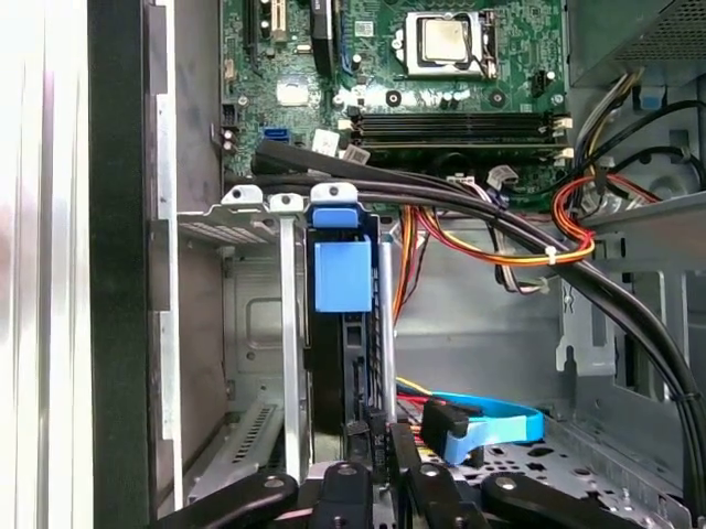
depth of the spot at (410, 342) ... 0.319 meters
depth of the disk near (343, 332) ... 0.167 meters
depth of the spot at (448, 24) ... 0.304 meters
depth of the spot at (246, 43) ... 0.301 meters
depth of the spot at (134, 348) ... 0.144 meters
